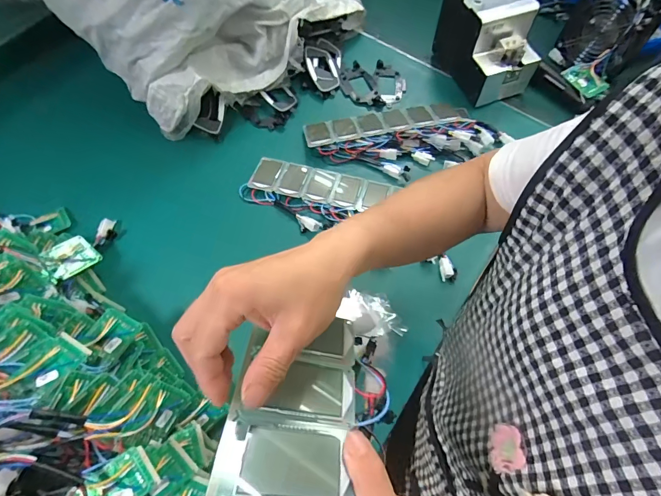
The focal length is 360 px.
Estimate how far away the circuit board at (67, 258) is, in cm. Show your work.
Opposite edges: (47, 270), (92, 245)
Real span ≈ 7.5 cm
Span in the image = √((92 - 47)² + (270 - 245)²) = 51 px
Distance from the camera = focal length × real span / span in the image = 360 × 7.5 / 51 = 52.9 cm
